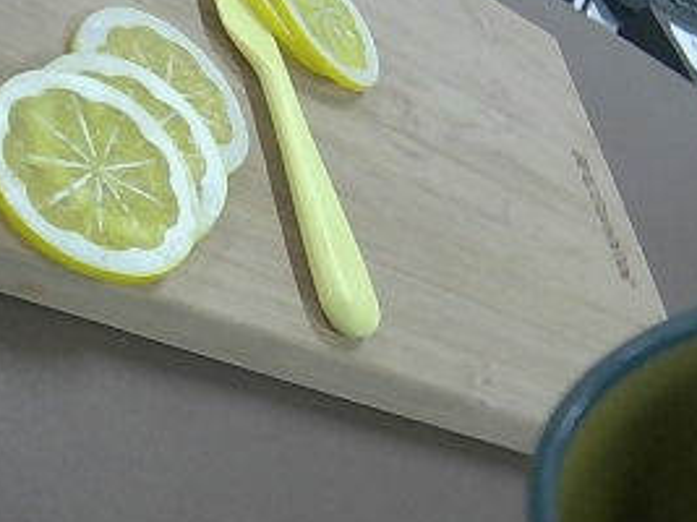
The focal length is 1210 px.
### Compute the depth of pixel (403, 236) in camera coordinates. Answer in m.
about 0.39 m

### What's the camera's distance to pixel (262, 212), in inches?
about 13 in

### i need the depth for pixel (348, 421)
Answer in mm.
about 343 mm

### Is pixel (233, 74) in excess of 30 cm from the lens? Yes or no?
yes

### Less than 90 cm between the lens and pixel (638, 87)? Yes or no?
yes

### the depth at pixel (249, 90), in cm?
about 37 cm

